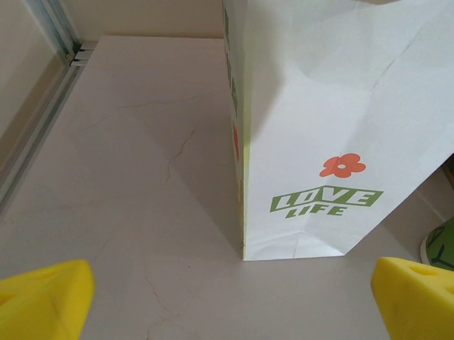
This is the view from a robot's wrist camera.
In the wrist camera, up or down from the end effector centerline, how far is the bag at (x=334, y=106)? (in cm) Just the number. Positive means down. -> -4.5
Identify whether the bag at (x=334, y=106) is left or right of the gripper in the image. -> right
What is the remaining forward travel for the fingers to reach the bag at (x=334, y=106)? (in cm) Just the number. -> 4.9
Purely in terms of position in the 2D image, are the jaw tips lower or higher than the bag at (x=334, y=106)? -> lower
